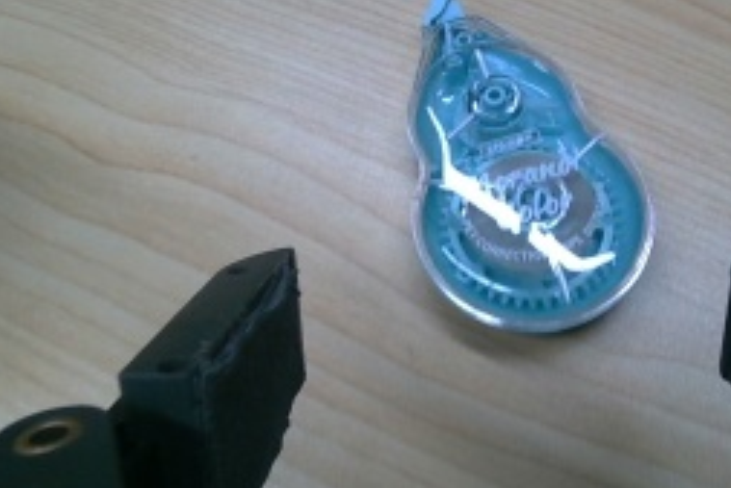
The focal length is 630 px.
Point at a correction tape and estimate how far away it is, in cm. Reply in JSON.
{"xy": [533, 223], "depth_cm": 13.3}
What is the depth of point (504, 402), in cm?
13.4
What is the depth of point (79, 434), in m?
0.062
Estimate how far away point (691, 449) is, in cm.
12.9
